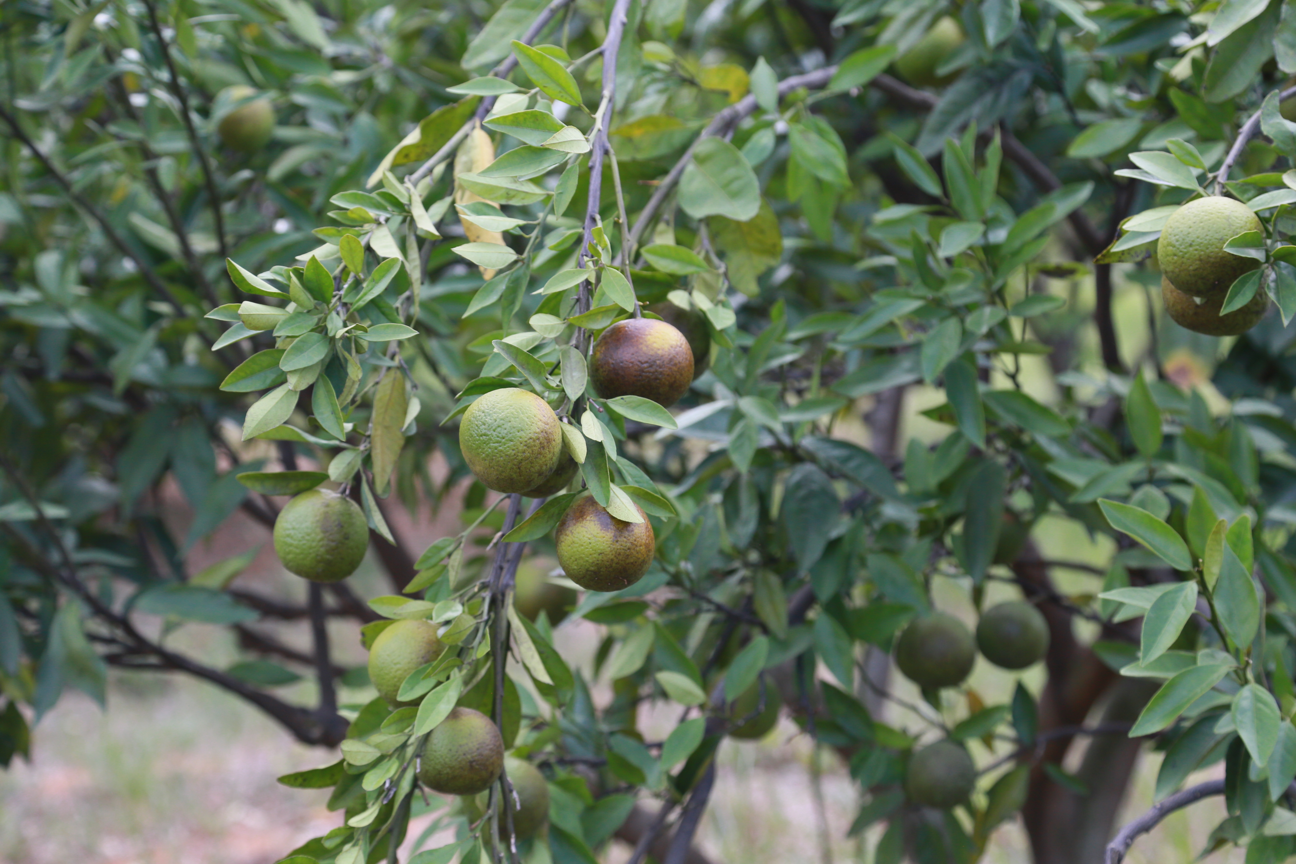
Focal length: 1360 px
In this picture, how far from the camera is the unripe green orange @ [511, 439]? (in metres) Relative to the camera, the unripe green orange @ [511, 439] sits at a depth of 0.730 meters.
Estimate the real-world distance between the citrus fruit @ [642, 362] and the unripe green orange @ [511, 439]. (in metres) As the crow flies, the citrus fruit @ [642, 362] to the unripe green orange @ [511, 439] is 0.104 meters.
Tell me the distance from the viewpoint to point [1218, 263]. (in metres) The camera sees point [1218, 263] at a depth of 0.804 meters.
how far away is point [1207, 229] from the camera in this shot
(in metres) The camera is separated from point [1207, 229] by 0.803 meters.
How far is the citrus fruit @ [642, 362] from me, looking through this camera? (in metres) The citrus fruit @ [642, 362] appears at a camera distance of 0.792 meters.
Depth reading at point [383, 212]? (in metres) The camera sees point [383, 212] at a depth of 0.869 meters.
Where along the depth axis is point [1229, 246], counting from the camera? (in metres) Seen from the camera, point [1229, 246] lies at a depth of 0.781 meters.
